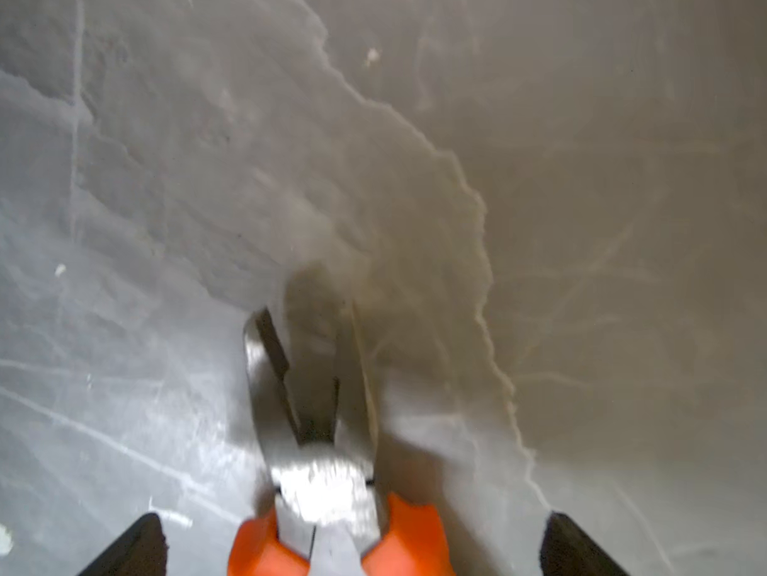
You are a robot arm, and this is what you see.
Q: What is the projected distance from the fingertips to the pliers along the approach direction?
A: 1.1 cm.
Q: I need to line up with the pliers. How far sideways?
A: Left by 0.6 cm.
